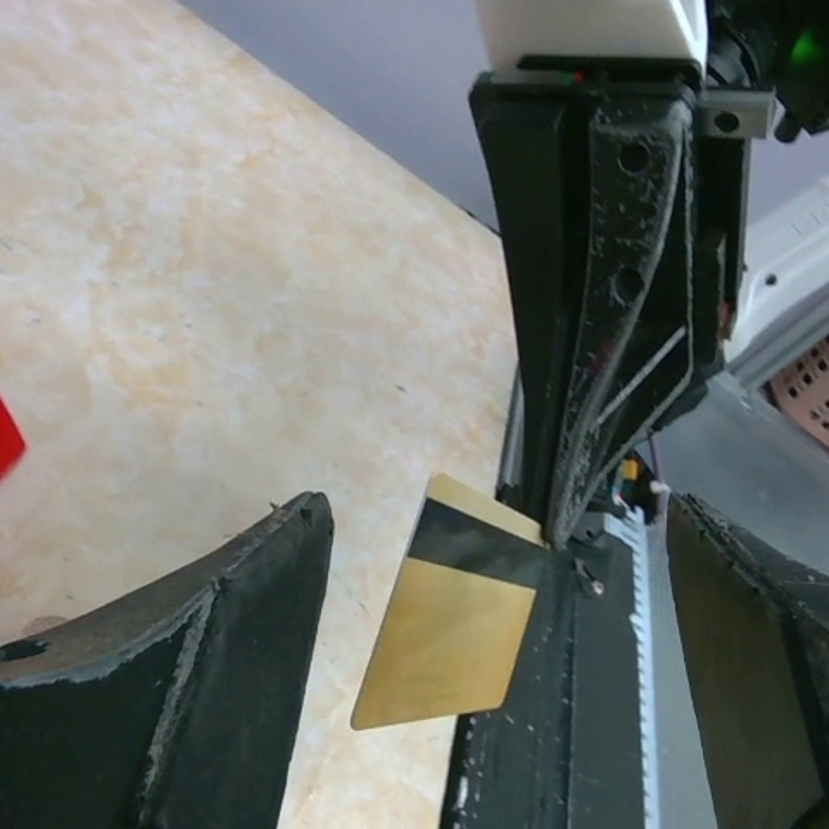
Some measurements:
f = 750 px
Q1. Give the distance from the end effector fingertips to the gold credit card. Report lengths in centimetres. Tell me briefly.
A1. roughly 4.0 centimetres

